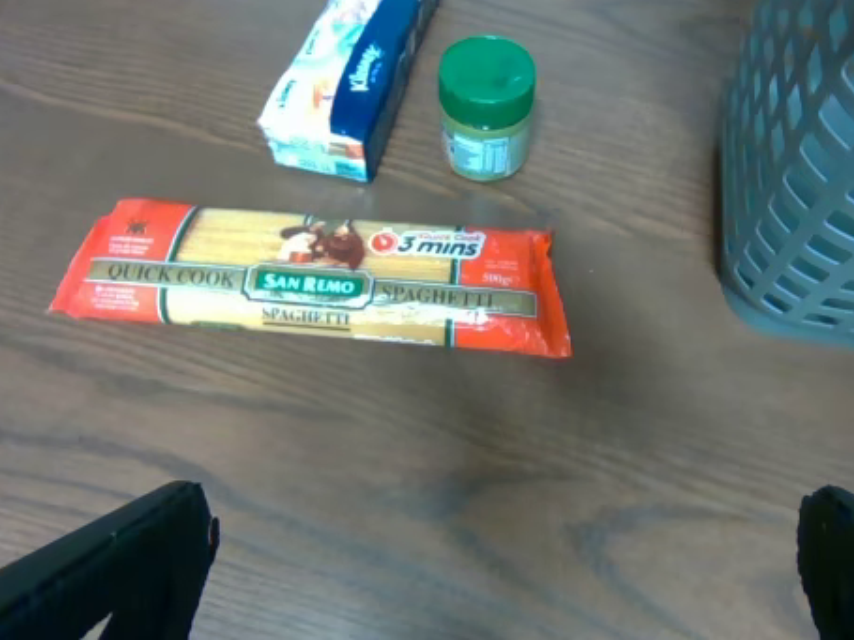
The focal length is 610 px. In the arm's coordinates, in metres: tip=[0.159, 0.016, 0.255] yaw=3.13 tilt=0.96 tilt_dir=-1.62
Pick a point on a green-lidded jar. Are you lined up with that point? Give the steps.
Green-lidded jar: at (488, 68)
Spot straight below the gripper: (467, 601)
Offset right in the picture ≈ -0.001 m
Offset up in the picture ≈ 0.314 m
Picture right, in the arm's axes = (cos(yaw), sin(yaw)) = (cos(3.13), sin(3.13)) = (-1.000, 0.012)
Picture up, in the arm's axes = (-sin(yaw), cos(yaw)) = (-0.012, -1.000)
Move = offset right × picture right + offset up × picture up = -0.001 × (-1.000, 0.012) + 0.314 × (-0.012, -1.000) = (-0.003, -0.314) m
Target = tip + move = (0.159, 0.016) + (-0.003, -0.314) = (0.156, -0.298) m
Distance to move = √((-0.003)² + (-0.314)²) = 0.314 m
Lined up (within 0.02 m)? 0.314 ≥ 0.02, so no
